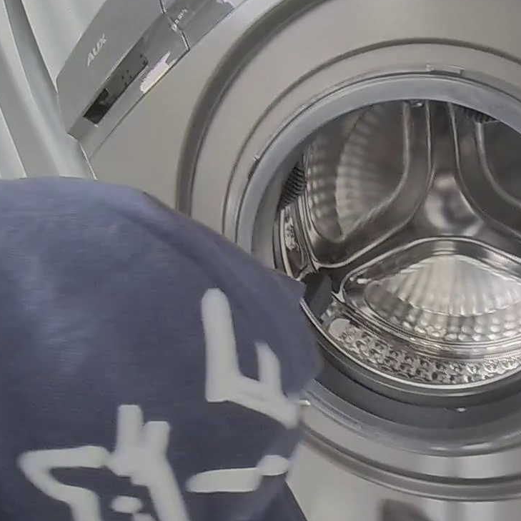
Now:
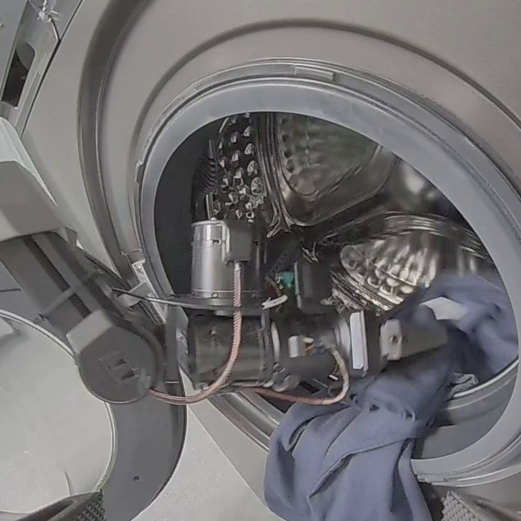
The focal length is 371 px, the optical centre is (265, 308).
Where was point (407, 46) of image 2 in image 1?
[504, 55]
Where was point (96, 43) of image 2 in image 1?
[232, 52]
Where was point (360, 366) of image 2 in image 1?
moved
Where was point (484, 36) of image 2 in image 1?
out of view
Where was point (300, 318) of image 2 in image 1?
moved
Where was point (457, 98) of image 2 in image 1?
out of view
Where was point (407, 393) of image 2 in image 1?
moved
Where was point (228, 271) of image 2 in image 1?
moved
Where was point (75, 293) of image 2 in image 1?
moved
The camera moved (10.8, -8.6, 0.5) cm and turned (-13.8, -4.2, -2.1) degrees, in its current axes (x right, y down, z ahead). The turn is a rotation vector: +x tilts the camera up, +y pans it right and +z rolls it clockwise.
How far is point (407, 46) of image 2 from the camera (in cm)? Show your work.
In image 1: (504, 55)
Lens distortion: too large to triangulate
Depth by eye ≈ 11.5 cm
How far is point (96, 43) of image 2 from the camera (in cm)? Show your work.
In image 1: (232, 52)
Lens distortion: too large to triangulate
Depth by eye ≈ 19.5 cm
